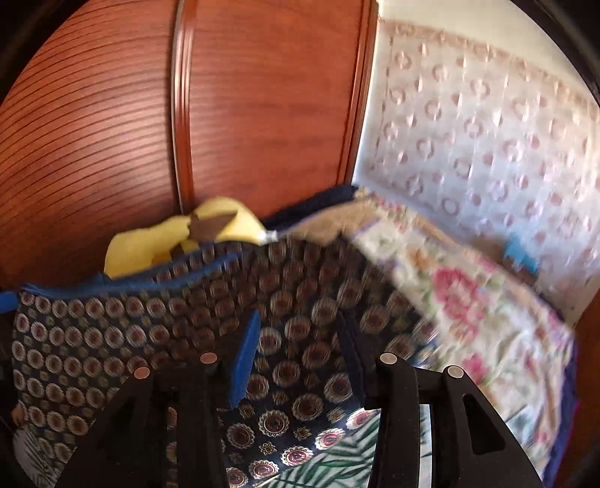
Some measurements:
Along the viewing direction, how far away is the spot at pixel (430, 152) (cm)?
I'd estimate 125.6 cm.

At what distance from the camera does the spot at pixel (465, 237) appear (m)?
Somewhere near 1.295 m.

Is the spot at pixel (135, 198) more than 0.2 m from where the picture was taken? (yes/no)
yes

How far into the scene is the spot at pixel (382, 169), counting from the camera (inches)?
Close to 63.2 in.

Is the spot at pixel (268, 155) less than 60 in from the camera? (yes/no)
yes

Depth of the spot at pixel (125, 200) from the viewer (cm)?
46.7 cm from the camera.

